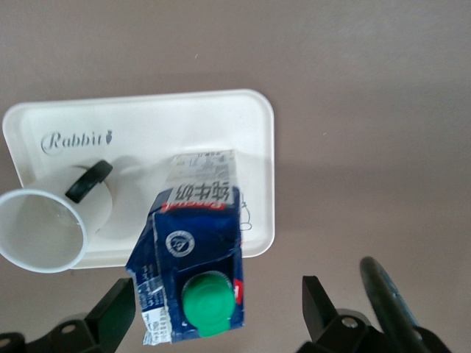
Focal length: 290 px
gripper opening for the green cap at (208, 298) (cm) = 3
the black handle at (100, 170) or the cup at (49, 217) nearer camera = black handle
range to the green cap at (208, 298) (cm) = 16
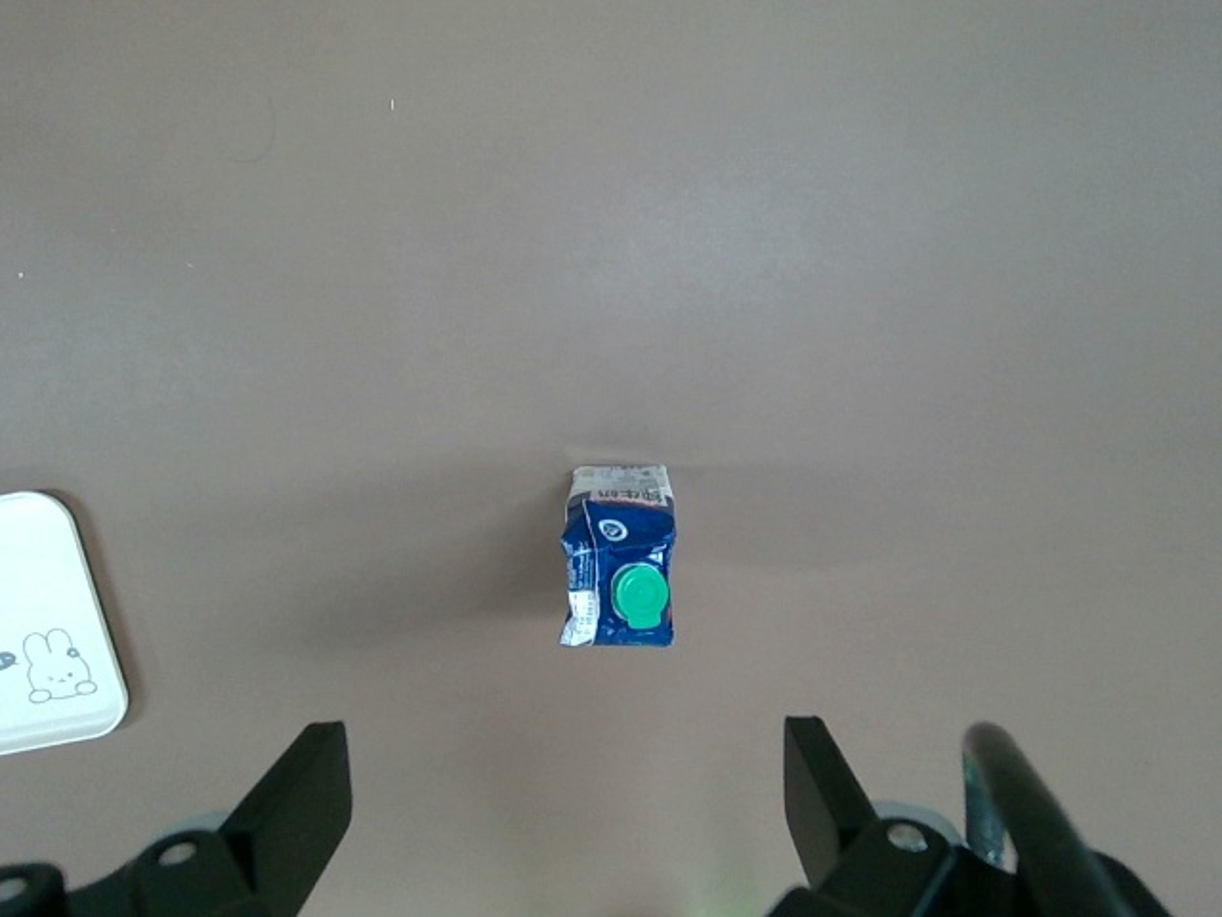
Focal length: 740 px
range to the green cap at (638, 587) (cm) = 42
